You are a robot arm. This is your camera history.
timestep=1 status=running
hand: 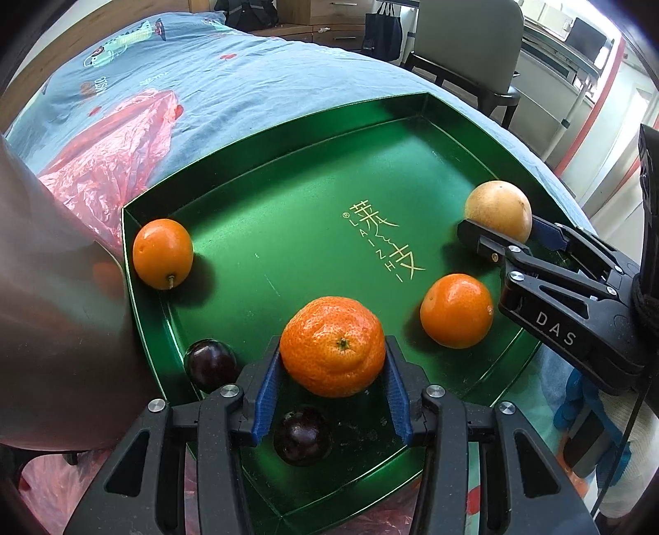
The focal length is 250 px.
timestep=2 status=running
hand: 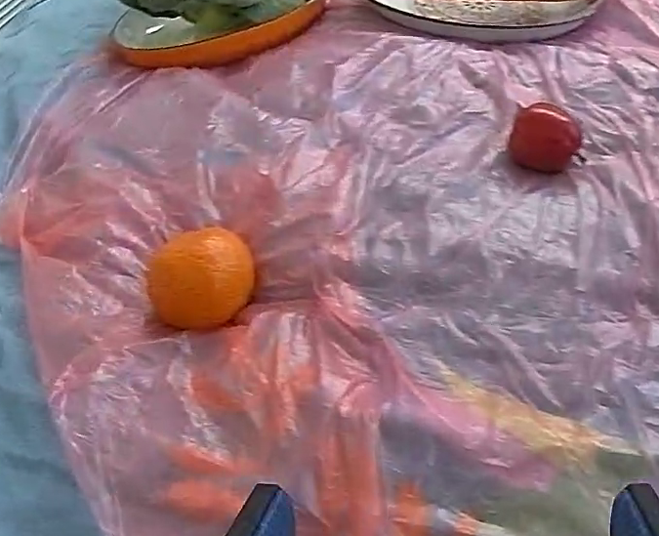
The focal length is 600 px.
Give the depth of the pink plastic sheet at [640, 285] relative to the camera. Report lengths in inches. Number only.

8.6

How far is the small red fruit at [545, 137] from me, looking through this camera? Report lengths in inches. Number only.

10.4

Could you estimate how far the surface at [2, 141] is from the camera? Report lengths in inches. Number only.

14.6

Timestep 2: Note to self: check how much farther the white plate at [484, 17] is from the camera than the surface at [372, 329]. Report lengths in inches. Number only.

6.0

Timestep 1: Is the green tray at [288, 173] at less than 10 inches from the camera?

Yes.

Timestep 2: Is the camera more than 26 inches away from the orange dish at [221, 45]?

No.

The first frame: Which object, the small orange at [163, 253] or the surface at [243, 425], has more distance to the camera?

small orange at [163, 253]

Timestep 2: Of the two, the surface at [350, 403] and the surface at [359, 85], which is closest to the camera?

surface at [350, 403]

